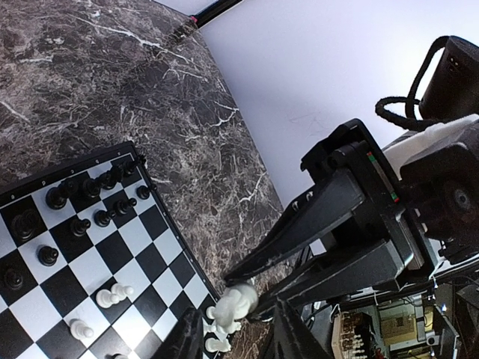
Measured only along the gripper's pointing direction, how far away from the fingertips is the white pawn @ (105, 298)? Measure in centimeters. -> About 6.1 cm along the axis.
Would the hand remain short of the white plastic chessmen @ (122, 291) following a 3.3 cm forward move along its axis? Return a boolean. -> true
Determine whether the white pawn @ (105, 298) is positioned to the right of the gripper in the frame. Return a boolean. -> false
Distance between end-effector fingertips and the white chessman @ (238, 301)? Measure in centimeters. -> Roughly 1.1 cm.
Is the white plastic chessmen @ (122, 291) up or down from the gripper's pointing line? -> You'd move down.
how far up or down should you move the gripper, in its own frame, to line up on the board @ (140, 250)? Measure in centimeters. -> The up/down move of the end effector in its own frame that lines it up with the board @ (140, 250) is 7.4 cm down.
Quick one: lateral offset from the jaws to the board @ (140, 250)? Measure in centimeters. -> Around 9.6 cm to the left.
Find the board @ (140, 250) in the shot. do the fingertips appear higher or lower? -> The fingertips are lower in the shot.
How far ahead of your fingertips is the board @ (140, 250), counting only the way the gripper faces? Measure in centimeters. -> 12.7 cm more.
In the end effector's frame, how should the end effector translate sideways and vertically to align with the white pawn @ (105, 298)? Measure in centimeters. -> Go 10.8 cm to the left and 7.5 cm down.
